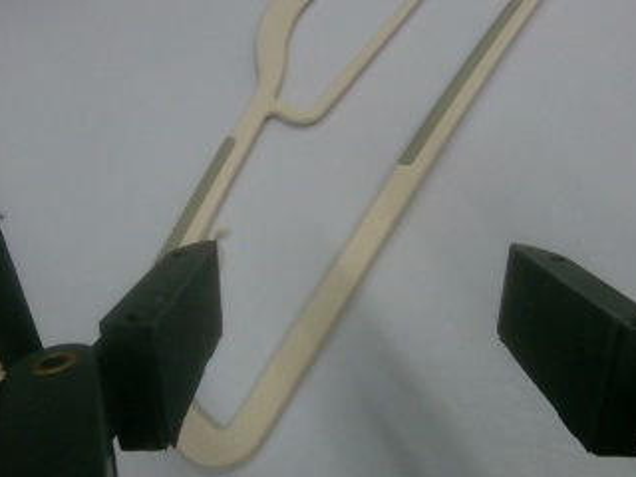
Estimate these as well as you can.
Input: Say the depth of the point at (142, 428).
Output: 6.9 cm
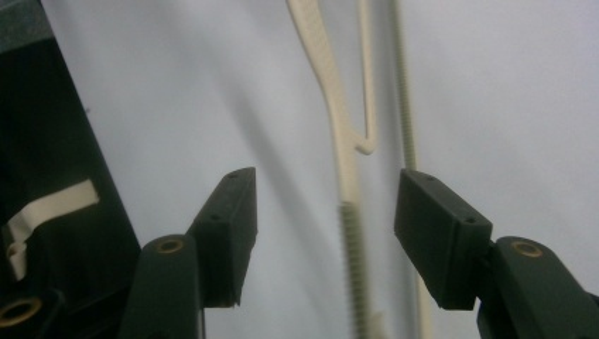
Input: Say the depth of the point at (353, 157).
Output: 19.3 cm
